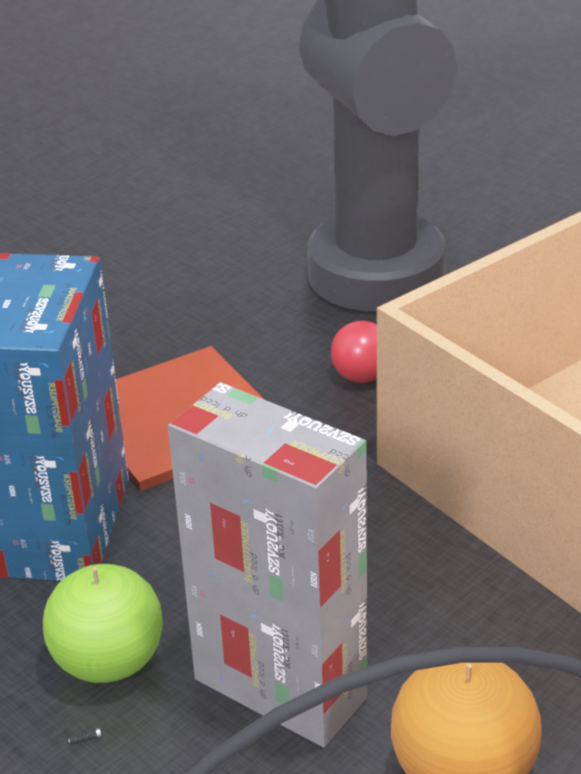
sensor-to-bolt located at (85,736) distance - 75 centimeters.
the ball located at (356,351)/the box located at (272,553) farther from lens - The ball.
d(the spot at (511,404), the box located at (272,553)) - 18 centimeters.
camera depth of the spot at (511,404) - 79 centimeters.
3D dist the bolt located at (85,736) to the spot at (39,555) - 13 centimeters.
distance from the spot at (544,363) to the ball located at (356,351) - 13 centimeters.
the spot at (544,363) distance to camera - 98 centimeters.
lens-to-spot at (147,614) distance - 76 centimeters.
